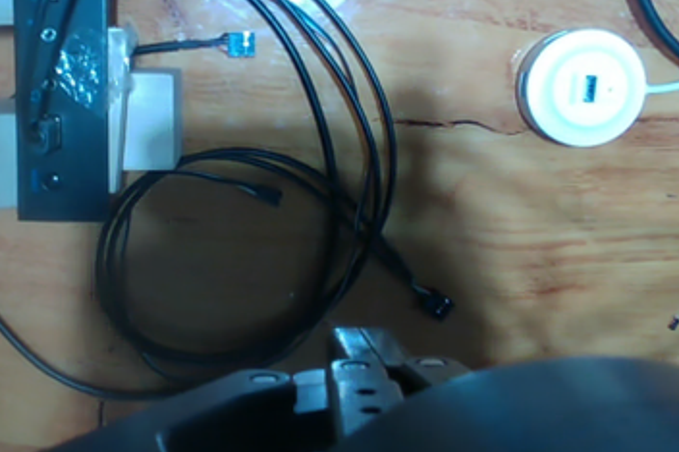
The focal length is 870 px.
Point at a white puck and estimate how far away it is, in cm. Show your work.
Pixel: (579, 76)
Edge pixels: (519, 87), (645, 87)
Size in the image = 645 − 519 = 126 px
True size ≈ 6.1 cm
Depth = focal length × true size ÷ size in the image = 870 × 6.1 ÷ 126 = 42.1 cm
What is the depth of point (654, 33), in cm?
45.8
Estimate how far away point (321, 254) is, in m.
0.48
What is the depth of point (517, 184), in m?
0.47
